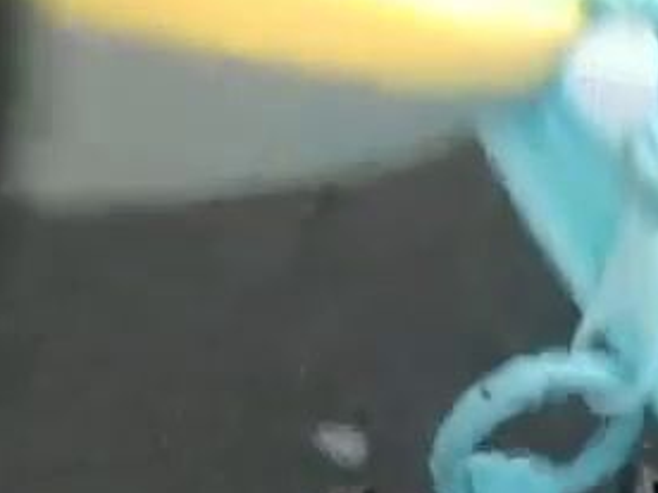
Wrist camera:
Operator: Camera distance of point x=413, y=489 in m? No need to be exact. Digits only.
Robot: 0.26
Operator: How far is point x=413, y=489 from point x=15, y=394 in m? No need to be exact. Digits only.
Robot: 0.11
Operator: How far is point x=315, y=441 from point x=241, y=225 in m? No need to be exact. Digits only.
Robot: 0.09
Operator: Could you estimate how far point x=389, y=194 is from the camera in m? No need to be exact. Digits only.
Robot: 0.35
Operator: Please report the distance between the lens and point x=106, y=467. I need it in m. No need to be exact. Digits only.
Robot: 0.27
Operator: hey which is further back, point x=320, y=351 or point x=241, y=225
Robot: point x=241, y=225
